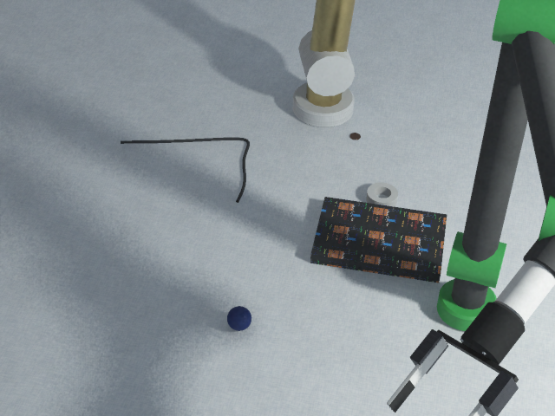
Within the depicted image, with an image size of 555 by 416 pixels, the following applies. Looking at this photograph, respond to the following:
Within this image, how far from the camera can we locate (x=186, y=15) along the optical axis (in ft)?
7.774

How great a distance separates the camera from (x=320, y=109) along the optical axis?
205.1 centimetres

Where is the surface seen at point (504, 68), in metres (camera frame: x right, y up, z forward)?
(0.300, 0.184, 1.360)

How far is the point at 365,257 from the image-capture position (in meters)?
1.758

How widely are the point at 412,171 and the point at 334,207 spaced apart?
20.8 centimetres

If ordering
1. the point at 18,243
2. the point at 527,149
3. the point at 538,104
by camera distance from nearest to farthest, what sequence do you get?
the point at 538,104 → the point at 18,243 → the point at 527,149

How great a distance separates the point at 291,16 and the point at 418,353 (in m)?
1.286

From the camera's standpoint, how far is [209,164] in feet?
6.465

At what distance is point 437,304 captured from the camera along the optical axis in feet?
5.565

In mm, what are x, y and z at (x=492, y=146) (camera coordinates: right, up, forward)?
(302, 87, 1442)

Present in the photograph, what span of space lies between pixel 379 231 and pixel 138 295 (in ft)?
1.428

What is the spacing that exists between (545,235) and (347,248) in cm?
55.5

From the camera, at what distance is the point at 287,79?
86.14 inches

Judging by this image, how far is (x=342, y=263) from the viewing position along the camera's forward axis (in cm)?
176.4

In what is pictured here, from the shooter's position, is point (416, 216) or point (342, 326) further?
point (416, 216)

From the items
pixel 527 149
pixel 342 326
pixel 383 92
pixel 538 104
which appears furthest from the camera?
pixel 383 92

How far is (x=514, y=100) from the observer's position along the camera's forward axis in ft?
4.527

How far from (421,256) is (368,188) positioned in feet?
0.650

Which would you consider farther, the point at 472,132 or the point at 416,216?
the point at 472,132

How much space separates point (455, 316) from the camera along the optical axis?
165.2cm

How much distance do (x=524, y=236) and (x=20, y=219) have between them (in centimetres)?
90.5

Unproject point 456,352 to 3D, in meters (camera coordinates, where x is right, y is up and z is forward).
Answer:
(0.286, -0.230, 1.636)
